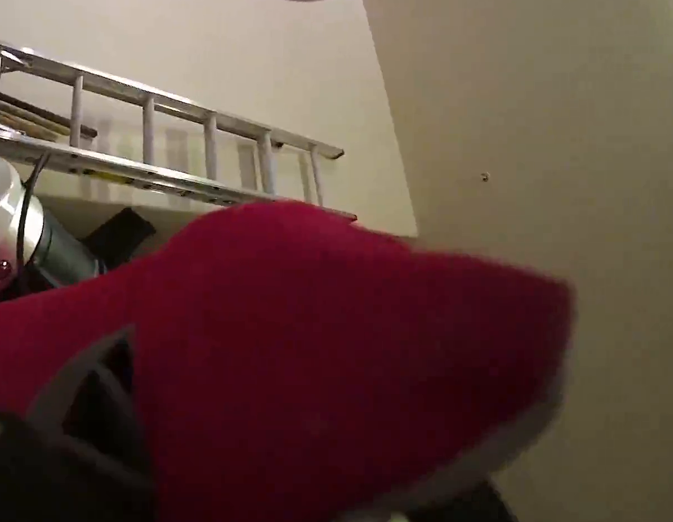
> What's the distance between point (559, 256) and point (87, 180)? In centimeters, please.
191.3 centimeters.
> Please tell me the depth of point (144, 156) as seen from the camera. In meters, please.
1.976 meters.
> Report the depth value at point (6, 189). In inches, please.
9.0 inches.
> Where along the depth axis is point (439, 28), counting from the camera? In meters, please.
2.924 meters.
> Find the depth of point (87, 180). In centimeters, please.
196.2 centimeters.
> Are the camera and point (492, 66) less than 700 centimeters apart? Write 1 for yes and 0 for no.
1
